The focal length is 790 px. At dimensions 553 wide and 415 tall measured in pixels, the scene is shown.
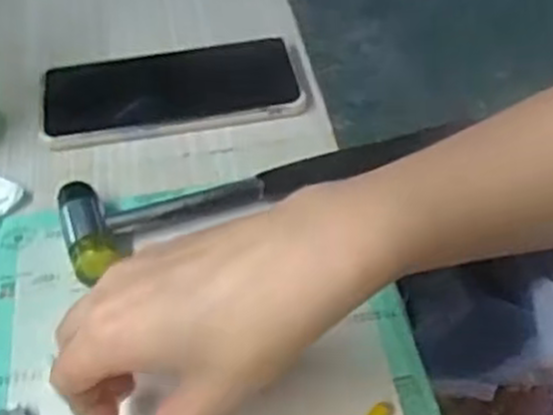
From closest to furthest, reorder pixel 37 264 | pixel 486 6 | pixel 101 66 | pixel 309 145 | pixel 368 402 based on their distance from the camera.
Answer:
pixel 368 402
pixel 37 264
pixel 309 145
pixel 101 66
pixel 486 6

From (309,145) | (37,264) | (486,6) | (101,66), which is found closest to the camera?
(37,264)

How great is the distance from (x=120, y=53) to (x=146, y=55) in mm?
18

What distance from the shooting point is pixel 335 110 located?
157.9 centimetres

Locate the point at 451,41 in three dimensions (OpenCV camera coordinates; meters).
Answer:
(0.400, -0.378, 1.815)

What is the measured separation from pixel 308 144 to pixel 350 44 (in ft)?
4.353

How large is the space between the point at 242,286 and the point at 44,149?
0.250m

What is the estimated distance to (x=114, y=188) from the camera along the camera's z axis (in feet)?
1.526

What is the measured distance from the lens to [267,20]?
556mm

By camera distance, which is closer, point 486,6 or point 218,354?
point 218,354

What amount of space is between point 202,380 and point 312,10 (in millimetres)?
1572

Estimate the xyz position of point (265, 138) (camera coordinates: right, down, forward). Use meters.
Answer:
(-0.007, -0.042, 0.479)

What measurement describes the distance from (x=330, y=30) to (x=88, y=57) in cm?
128.4

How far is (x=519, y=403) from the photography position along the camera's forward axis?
693mm

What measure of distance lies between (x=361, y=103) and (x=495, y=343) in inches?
40.71

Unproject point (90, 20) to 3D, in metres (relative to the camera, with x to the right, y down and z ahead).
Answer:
(-0.132, -0.132, 0.561)

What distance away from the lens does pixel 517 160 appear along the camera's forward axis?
12.13 inches

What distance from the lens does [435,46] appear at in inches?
71.30

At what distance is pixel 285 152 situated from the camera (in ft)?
1.551

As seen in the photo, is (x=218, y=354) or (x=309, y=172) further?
(x=309, y=172)

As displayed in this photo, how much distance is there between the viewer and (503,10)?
183.7 centimetres

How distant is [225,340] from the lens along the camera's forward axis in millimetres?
267

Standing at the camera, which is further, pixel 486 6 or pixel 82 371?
pixel 486 6
